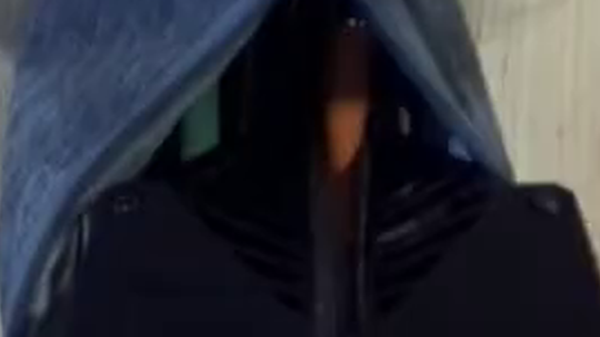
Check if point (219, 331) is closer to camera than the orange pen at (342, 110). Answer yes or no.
Yes.
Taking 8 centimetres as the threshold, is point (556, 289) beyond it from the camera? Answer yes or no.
Yes.
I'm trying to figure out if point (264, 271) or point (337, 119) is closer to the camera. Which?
point (264, 271)
